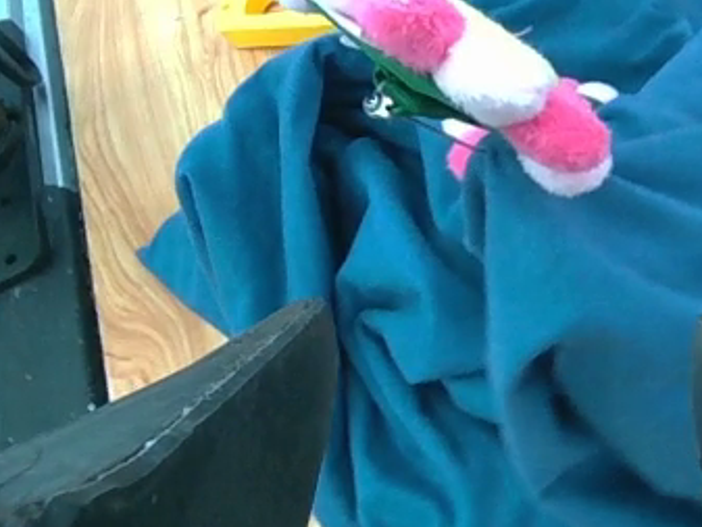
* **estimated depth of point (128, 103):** 0.521 metres
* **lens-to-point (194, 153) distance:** 0.336 metres
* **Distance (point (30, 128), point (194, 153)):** 0.225 metres
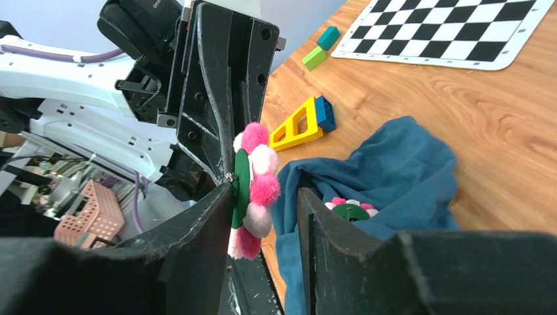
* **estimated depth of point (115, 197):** 0.954 metres
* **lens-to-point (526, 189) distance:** 0.286 metres
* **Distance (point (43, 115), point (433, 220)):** 0.510 metres
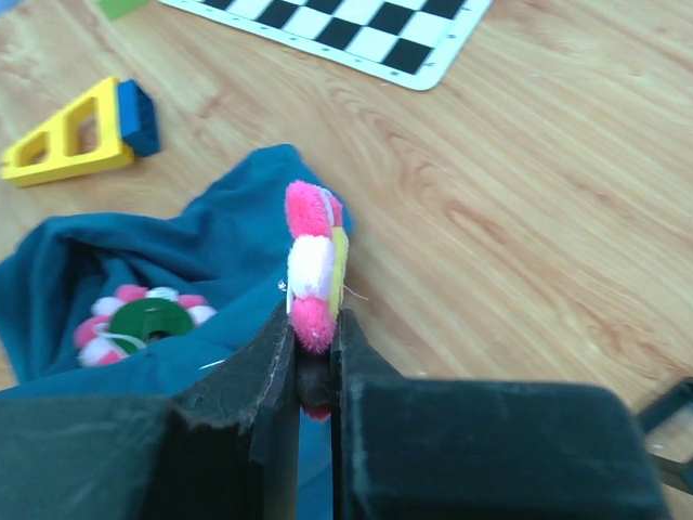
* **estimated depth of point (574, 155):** 0.357 metres
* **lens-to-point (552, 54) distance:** 0.399 metres
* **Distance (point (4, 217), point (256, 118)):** 0.244 metres
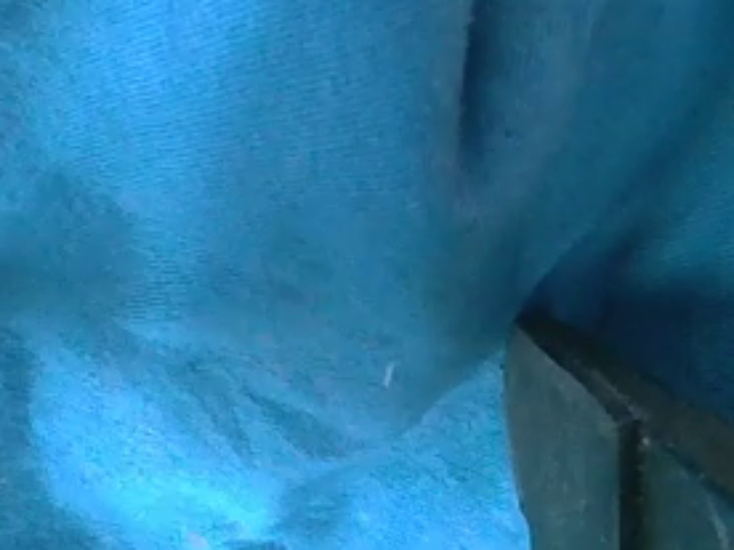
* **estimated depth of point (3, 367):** 0.139 metres
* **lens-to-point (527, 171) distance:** 0.112 metres
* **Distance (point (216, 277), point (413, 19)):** 0.037 metres
